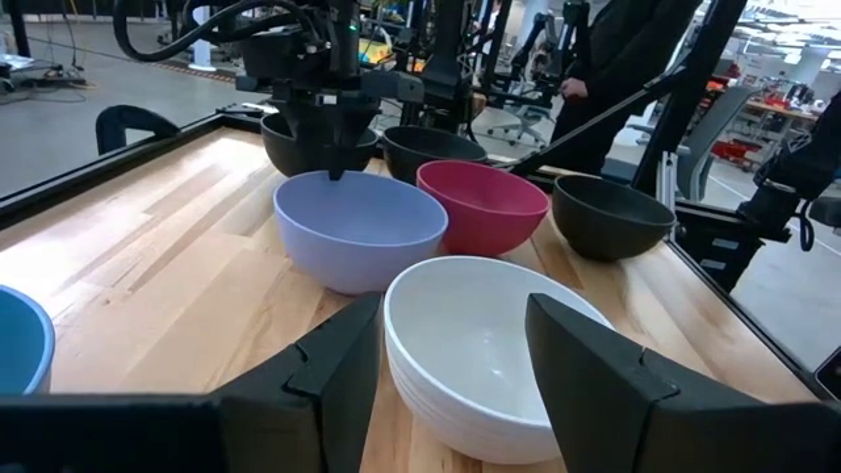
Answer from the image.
Looking at the gripper, is the black bowl at column 614, row 222 off to its left or its right? right
Can you confirm the jaws are lined up with the red-pink bowl at column 489, row 224 to within 4.4 centimeters? no
Gripper aimed at the white bowl at column 454, row 308, within 4 centimeters? no
Whether the lavender bowl at column 363, row 224 is to the gripper's right. no
